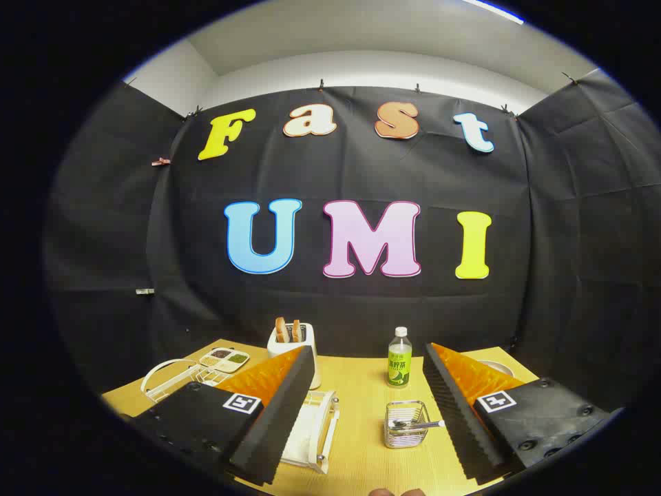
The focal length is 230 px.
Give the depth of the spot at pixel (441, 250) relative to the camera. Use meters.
0.746 meters.
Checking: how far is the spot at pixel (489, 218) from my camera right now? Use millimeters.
737 millimeters.
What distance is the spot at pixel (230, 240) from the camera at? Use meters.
0.821 meters.
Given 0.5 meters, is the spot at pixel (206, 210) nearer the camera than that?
No.
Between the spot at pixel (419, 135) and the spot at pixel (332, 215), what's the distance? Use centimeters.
53.5 centimeters.
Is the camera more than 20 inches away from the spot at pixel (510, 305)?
Yes.
